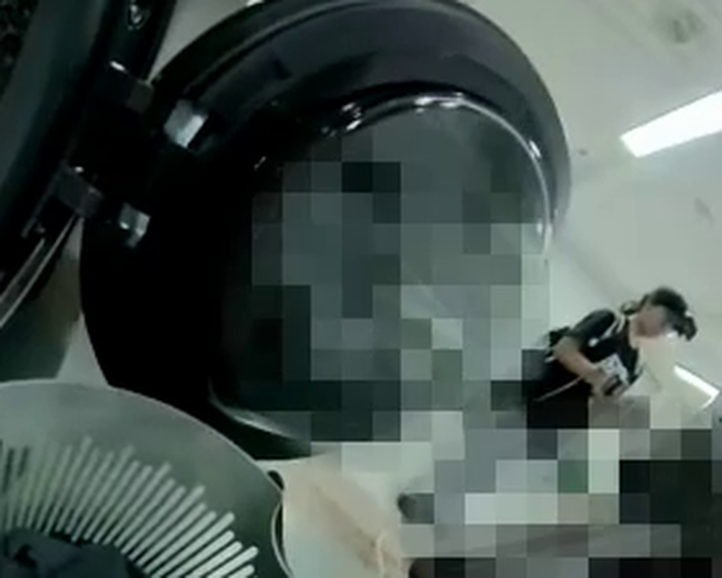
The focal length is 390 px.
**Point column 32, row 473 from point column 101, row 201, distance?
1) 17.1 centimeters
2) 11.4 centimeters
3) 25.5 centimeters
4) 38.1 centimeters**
3

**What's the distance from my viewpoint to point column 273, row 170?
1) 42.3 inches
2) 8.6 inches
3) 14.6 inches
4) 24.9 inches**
2

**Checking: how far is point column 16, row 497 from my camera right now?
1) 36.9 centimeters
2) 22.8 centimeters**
2

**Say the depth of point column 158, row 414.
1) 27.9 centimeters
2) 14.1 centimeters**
1

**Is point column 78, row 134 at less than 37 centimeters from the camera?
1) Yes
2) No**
1

